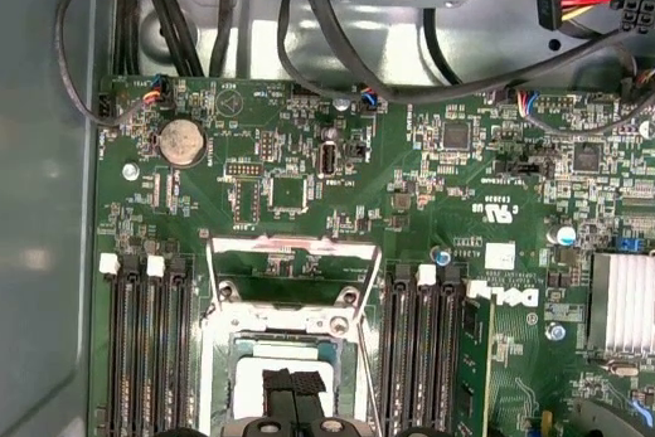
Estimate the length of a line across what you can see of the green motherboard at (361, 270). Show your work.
True size ≈ 21.9 cm
Edges: (97, 270), (592, 270)
Apparent size = 592 - 97 = 495 px
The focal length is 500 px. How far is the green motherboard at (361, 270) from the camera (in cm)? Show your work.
Distance = focal length · true size / apparent size = 500 · 21.9 / 495 = 22.1 cm
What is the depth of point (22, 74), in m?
0.166
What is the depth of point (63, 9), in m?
0.188
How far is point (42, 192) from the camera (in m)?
0.185
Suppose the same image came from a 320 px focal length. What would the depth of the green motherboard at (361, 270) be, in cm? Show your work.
Distance = focal length · true size / apparent size = 320 · 21.9 / 495 = 14.2 cm
